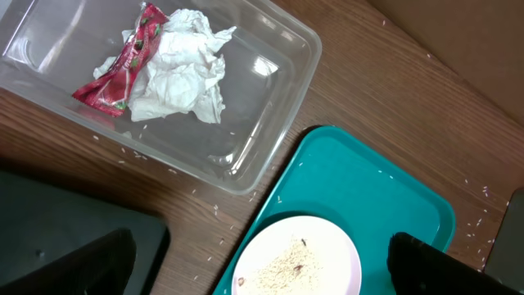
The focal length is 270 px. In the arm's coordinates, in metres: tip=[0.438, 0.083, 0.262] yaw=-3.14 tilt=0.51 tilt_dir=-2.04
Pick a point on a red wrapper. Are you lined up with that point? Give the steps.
Red wrapper: at (115, 70)
Spot straight below the gripper: (217, 178)
Offset right in the picture ≈ -0.107 m
Offset up in the picture ≈ 0.114 m
Picture right, in the arm's axes = (cos(yaw), sin(yaw)) = (cos(-3.14), sin(-3.14)) = (-1.000, -0.002)
Picture up, in the arm's axes = (-sin(yaw), cos(yaw)) = (0.002, -1.000)
Move = offset right × picture right + offset up × picture up = -0.107 × (-1.000, -0.002) + 0.114 × (0.002, -1.000) = (0.107, -0.114) m
Goal = tip + move = (0.438, 0.083) + (0.107, -0.114) = (0.545, -0.031) m
Length of the move = √(0.107² + (-0.114)²) = 0.156 m
Lined up (within 0.02 m)? 0.156 ≥ 0.02, so no
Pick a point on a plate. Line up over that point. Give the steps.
Plate: at (298, 262)
Spot straight below the gripper: (217, 178)
Offset right in the picture ≈ 0.120 m
Offset up in the picture ≈ -0.130 m
Picture right, in the arm's axes = (cos(yaw), sin(yaw)) = (cos(-3.14), sin(-3.14)) = (-1.000, -0.002)
Picture up, in the arm's axes = (-sin(yaw), cos(yaw)) = (0.002, -1.000)
Move = offset right × picture right + offset up × picture up = 0.120 × (-1.000, -0.002) + (-0.130) × (0.002, -1.000) = (-0.120, 0.130) m
Goal = tip + move = (0.438, 0.083) + (-0.120, 0.130) = (0.318, 0.213) m
Length of the move = √((-0.120)² + 0.130²) = 0.177 m
Lined up already (within 0.02 m)? 0.177 ≥ 0.02, so no
